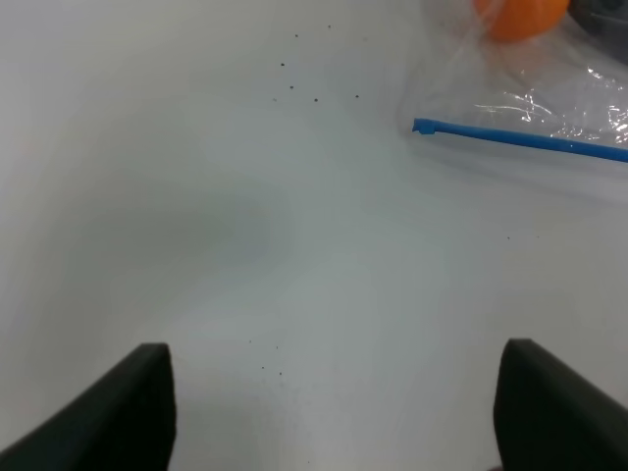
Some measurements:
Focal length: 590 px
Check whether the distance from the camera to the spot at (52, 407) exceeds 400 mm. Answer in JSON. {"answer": false}
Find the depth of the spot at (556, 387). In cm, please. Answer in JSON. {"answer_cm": 10}
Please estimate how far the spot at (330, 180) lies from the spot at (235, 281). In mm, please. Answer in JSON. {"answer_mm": 105}
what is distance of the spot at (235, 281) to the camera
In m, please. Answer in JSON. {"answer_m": 0.39}
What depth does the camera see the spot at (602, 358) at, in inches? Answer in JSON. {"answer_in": 15}
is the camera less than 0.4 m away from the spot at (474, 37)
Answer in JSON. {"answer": false}
